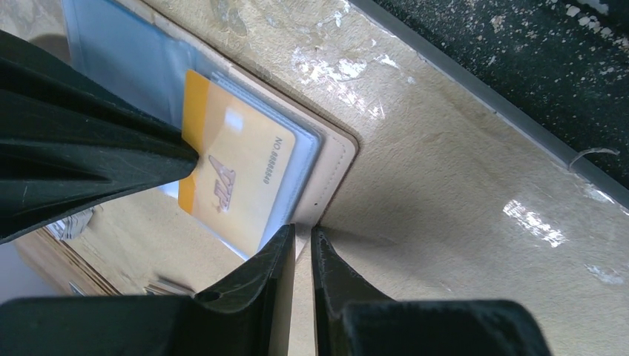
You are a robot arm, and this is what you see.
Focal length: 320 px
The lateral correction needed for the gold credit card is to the left.
